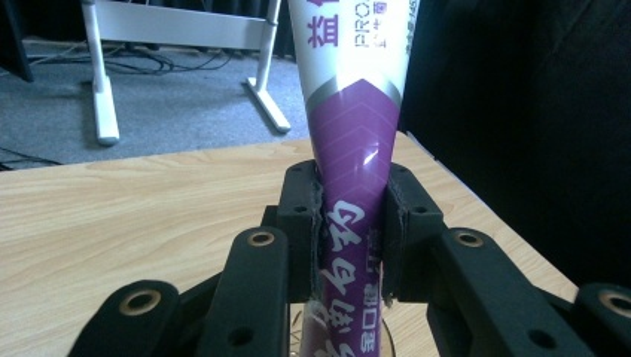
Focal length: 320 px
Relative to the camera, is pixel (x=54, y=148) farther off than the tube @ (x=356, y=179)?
yes
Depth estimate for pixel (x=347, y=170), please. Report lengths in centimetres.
8.7 centimetres
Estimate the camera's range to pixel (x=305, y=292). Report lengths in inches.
3.2 inches
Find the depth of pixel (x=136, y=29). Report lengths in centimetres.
137.3 centimetres
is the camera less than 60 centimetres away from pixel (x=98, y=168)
yes
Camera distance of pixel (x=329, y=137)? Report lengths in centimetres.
8.6 centimetres
